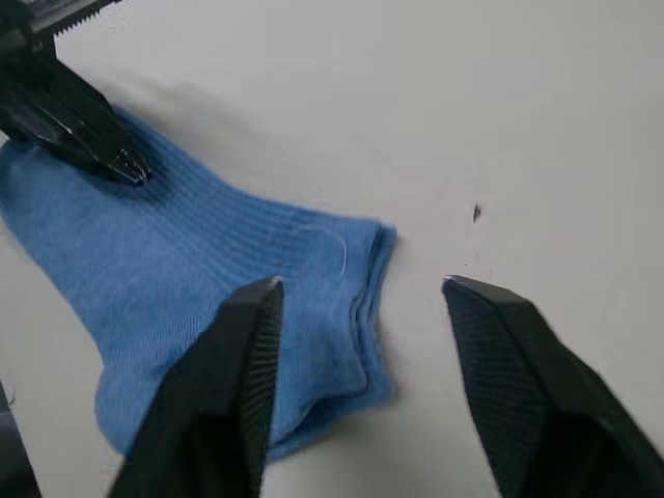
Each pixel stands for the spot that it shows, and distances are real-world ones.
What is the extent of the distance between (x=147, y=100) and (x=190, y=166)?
77 mm

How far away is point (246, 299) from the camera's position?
0.258ft

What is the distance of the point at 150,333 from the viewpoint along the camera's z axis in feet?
0.43

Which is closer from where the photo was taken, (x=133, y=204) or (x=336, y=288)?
(x=336, y=288)

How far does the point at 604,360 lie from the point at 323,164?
0.388 feet

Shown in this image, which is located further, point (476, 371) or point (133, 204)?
point (133, 204)

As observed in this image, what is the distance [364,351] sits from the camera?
11.7cm

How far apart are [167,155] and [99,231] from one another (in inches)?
1.81

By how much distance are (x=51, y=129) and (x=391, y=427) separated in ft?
0.56

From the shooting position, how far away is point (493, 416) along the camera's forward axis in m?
0.07

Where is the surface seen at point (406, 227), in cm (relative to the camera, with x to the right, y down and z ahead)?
(2.7, -0.7, 14.3)

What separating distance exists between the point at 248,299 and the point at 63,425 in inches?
3.87

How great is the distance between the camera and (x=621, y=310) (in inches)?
4.43

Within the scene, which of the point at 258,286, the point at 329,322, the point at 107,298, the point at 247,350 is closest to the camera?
the point at 247,350

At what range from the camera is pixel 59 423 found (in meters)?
0.13

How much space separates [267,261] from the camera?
0.456ft

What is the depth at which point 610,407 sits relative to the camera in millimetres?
59

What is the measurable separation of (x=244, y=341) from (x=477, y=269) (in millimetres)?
88

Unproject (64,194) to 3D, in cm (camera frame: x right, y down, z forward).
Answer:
(-12.5, -2.5, 18.8)

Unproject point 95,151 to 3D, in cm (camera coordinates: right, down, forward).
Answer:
(-9.5, -3.9, 16.3)

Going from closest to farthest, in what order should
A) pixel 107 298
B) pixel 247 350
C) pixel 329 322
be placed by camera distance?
1. pixel 247 350
2. pixel 329 322
3. pixel 107 298

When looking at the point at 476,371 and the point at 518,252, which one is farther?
the point at 518,252

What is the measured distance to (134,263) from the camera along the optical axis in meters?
0.16
